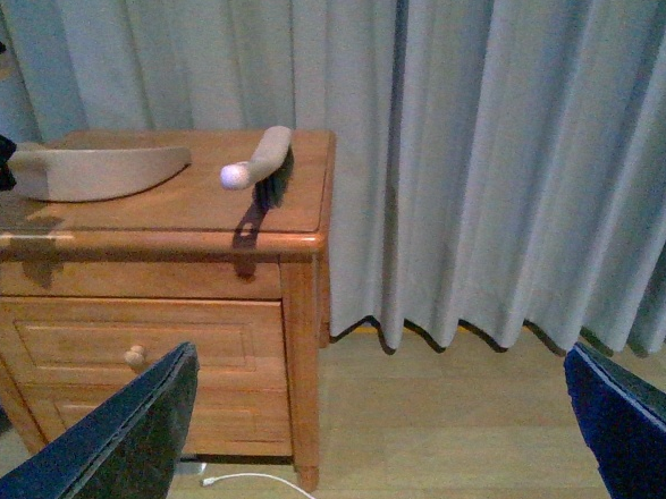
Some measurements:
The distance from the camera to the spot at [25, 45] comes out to 0.77 m.
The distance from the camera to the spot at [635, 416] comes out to 0.08 m.
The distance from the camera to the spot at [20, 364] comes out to 0.58 m.
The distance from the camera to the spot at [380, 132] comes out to 0.84 m.
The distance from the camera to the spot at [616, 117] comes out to 0.79 m.
